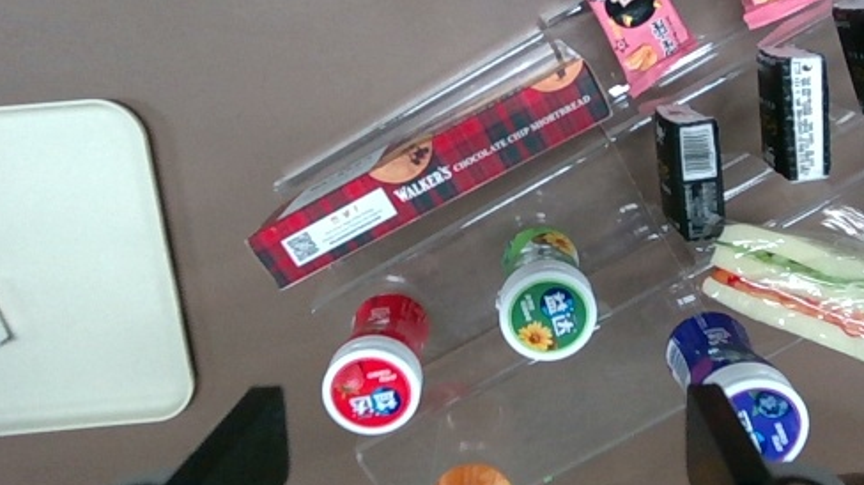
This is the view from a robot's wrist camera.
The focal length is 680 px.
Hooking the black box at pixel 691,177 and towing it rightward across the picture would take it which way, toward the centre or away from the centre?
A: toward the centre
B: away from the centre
B
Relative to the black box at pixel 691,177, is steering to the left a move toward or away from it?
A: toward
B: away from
B
